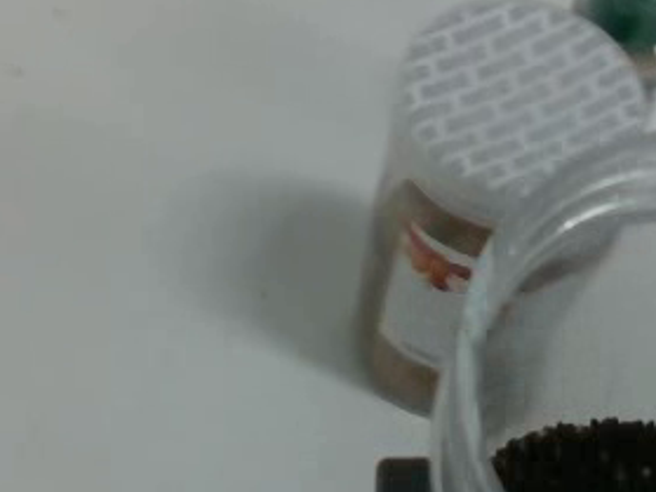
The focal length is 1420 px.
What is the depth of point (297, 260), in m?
0.46
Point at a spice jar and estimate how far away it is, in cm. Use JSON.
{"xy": [513, 85], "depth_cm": 35.3}
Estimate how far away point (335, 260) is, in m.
0.46
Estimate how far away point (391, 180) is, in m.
0.37
